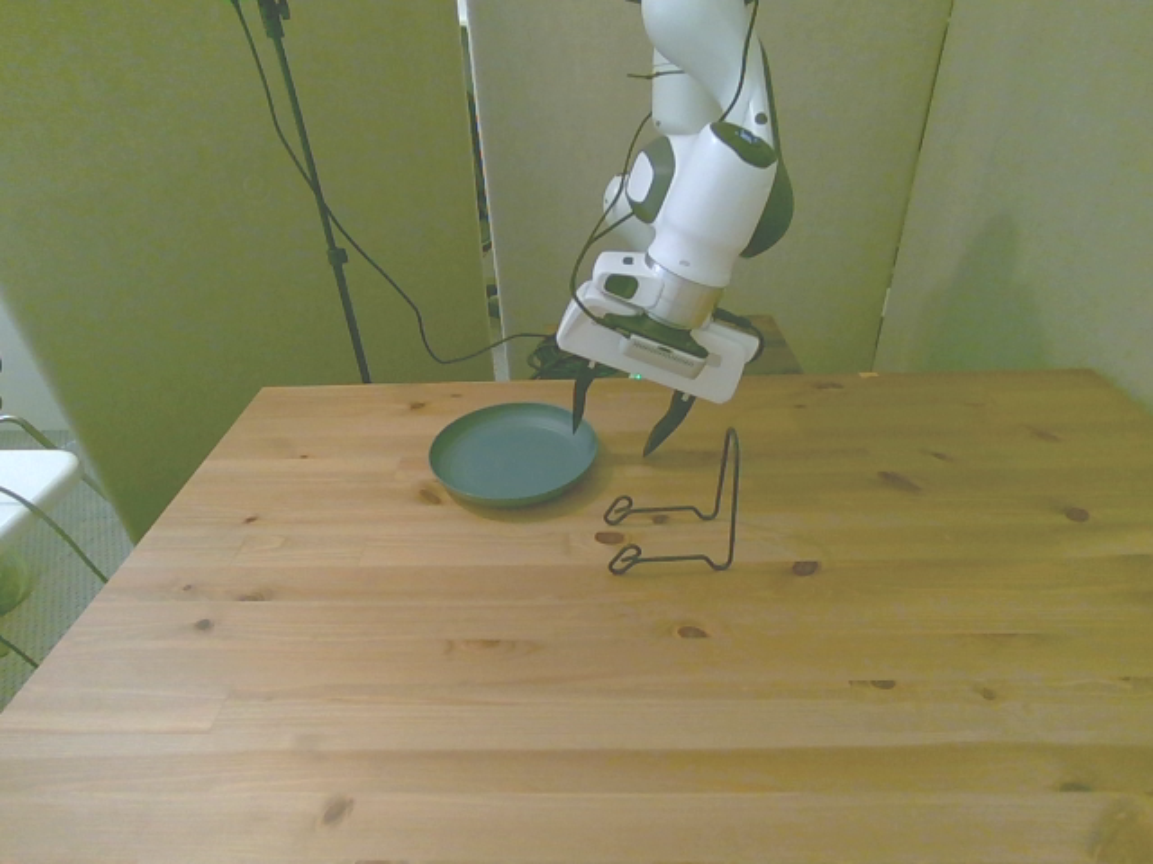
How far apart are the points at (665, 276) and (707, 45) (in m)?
0.293
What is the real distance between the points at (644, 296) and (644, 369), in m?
0.091
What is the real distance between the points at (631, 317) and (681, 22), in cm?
33.1
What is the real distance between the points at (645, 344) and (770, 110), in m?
0.298
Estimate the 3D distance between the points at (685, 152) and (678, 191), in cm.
4.3
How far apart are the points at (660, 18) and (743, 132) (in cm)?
22.3
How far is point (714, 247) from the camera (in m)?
0.639
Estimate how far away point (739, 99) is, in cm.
77.2
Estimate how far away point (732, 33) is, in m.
0.746
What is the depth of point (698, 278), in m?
0.654
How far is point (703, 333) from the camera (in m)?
0.710
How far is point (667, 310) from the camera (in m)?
0.674
